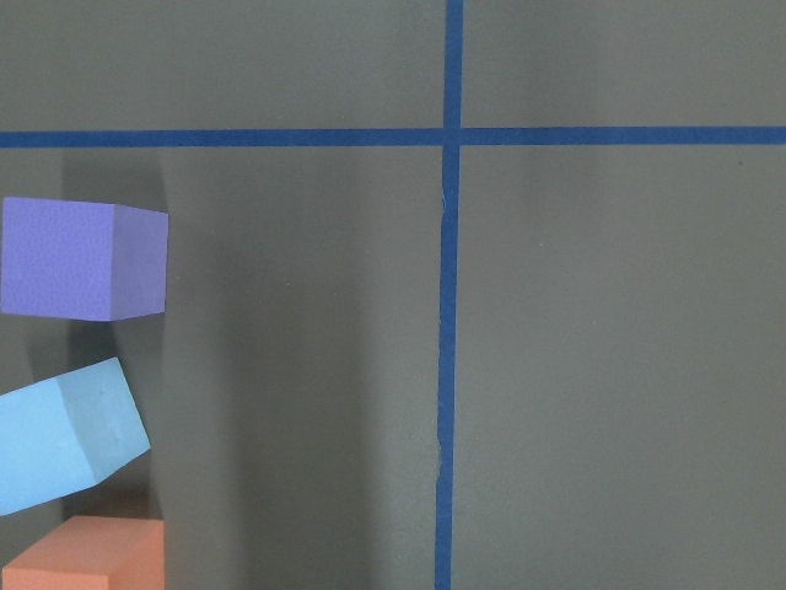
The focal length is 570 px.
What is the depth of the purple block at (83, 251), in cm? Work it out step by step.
Real size: about 6.1 cm
Opposite edges: (79, 320), (87, 201)
Apparent size = sqrt((87 - 79)^2 + (320 - 201)^2) = 119 px
Distance from the camera = focal length * real size / apparent size = 570 * 6.1 / 119 = 29.2 cm
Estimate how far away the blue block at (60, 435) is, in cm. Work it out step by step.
Real size: about 6.1 cm
Opposite edges: (42, 382), (79, 491)
Apparent size = sqrt((79 - 42)^2 + (491 - 382)^2) = 115 px
Distance from the camera = focal length * real size / apparent size = 570 * 6.1 / 115 = 30.2 cm
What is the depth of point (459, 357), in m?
0.340
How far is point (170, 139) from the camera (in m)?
0.344
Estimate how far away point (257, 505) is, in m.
0.356
